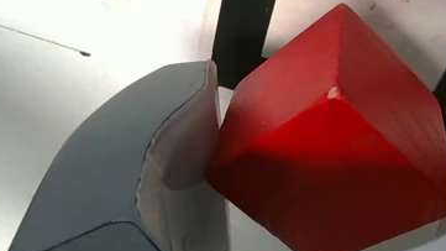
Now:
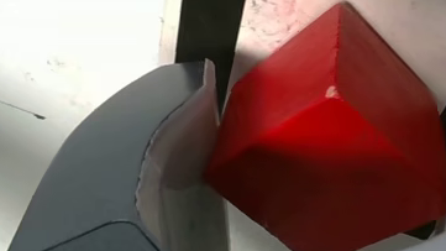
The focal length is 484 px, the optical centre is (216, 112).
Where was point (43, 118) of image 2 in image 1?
[89, 55]
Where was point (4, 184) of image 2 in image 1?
[38, 132]
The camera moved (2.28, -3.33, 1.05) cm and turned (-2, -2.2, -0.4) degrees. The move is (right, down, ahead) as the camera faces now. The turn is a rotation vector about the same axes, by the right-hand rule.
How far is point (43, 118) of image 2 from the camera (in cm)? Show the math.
Match in image 1: (89, 55)
Lens distortion: small
Without the rotation = (89, 55) rotated by (2, 2.2, 0.4) degrees = (109, 38)
Shift in y = 38 - 118 = -80 px
Pixels from centre = 38 - 112 = -74 px
Depth = (focal length * move down - pixels from centre * move ahead) / shift = (484 * (-3.33) - (-74) * 1.05) / (-80) = (-1611.72 - (-77.7)) / (-80) = -1534.02 / (-80) = 19.2 cm
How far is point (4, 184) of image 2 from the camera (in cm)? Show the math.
Match in image 1: (38, 132)
Lens distortion: small
Without the rotation = (38, 132) rotated by (2, 2.2, 0.4) degrees = (59, 114)
Shift in y = 114 - 184 = -70 px
Pixels from centre = 114 - 112 = 2 px
Depth = (focal length * move down - pixels from centre * move ahead) / shift = (484 * (-3.33) - 2 * 1.05) / (-70) = (-1611.72 - 2.1) / (-70) = -1613.82 / (-70) = 23.1 cm
